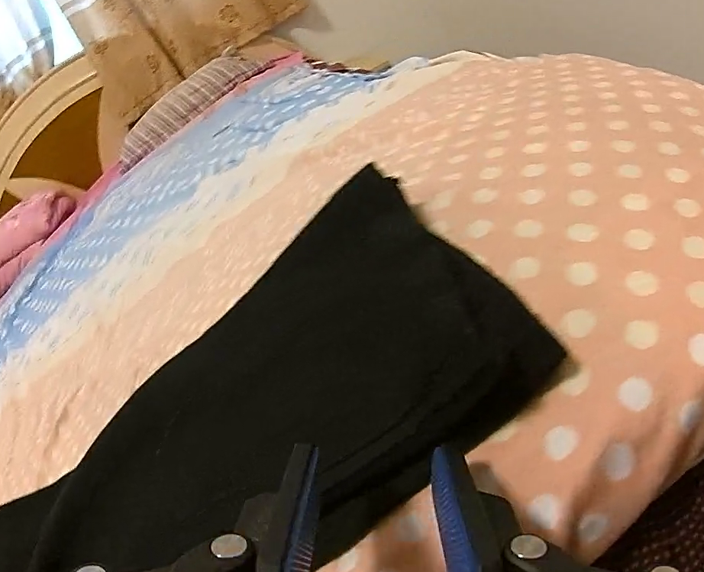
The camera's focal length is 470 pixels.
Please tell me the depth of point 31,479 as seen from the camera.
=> Approx. 307 mm
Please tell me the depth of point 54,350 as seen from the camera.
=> Approx. 540 mm
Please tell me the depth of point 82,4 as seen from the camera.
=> Approx. 1332 mm
